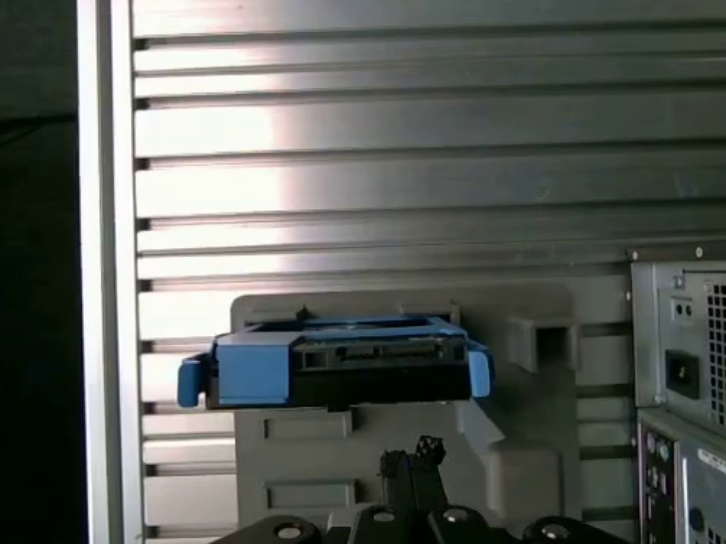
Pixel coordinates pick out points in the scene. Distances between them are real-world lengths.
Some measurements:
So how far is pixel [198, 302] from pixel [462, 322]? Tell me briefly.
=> roughly 6.6 inches
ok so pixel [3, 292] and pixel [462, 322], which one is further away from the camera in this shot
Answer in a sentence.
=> Pixel [3, 292] is the farther one.
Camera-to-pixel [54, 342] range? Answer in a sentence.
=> I'd say 46.0 inches.
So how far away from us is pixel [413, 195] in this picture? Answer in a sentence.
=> Its depth is about 14.4 inches.
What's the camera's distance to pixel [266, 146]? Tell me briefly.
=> About 14.5 inches from the camera.
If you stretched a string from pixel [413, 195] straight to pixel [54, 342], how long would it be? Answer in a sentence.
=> My estimate is 41.6 inches.
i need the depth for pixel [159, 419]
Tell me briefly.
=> Approximately 14.5 inches.
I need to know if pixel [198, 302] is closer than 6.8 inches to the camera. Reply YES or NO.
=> NO.
